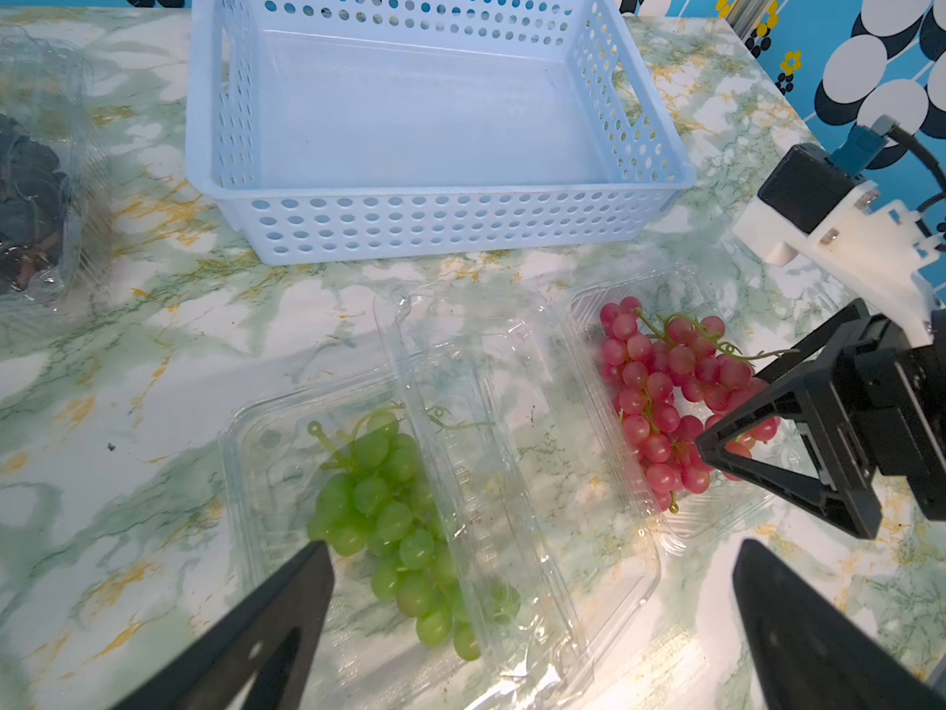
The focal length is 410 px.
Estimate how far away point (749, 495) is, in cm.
32.6
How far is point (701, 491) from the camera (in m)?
0.292
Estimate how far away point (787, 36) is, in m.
0.646
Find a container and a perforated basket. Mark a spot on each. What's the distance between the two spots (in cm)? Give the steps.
Container: pixel (671, 291), depth: about 38.9 cm
Perforated basket: pixel (405, 120), depth: about 37.9 cm
Difference in the image plane: about 28.8 cm
Depth difference = 38.9 - 37.9 = 1.0 cm
Total distance = sqrt(difference in the image plane^2 + depth difference^2) = sqrt(28.8^2 + 1.0^2) = 28.8 cm
